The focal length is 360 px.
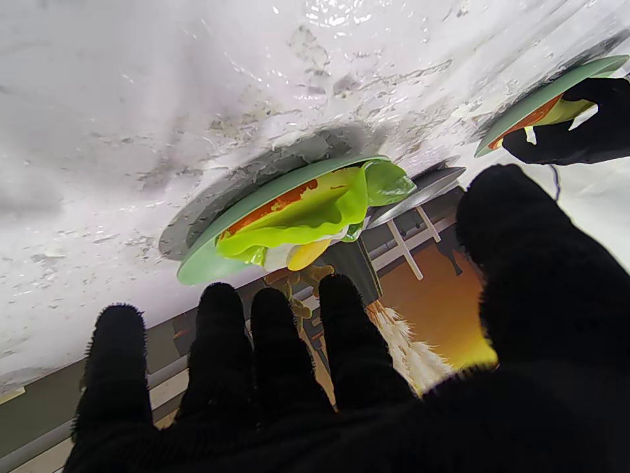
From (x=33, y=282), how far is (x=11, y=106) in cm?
13.2

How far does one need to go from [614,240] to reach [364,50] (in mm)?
2121

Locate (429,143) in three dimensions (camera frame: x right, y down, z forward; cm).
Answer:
(11.4, -9.4, 37.2)

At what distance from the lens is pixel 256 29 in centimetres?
10.4

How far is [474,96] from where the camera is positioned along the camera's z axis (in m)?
0.30

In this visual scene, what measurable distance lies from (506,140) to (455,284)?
0.65 metres

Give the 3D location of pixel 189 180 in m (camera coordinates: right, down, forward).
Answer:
(-0.060, -0.027, 0.167)

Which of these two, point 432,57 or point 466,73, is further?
point 466,73

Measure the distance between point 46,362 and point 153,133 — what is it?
0.37 m

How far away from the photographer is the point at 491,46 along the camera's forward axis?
22.1cm

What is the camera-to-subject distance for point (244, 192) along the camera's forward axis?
8.71 inches

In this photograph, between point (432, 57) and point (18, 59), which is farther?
point (432, 57)

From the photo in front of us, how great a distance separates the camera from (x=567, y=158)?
1.418 feet

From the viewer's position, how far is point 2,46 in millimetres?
68

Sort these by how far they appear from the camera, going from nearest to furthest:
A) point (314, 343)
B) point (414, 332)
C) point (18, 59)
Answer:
point (18, 59)
point (314, 343)
point (414, 332)

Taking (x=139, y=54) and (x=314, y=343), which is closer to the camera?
(x=139, y=54)

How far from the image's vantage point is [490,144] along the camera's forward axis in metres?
0.47

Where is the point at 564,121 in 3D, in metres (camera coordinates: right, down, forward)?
(0.294, -0.137, 0.451)

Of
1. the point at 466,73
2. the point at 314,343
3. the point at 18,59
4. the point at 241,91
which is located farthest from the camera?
the point at 314,343

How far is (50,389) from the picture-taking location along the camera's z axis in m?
0.43

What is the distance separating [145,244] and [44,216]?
0.08 m

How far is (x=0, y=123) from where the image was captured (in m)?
0.08

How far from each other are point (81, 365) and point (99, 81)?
494 mm
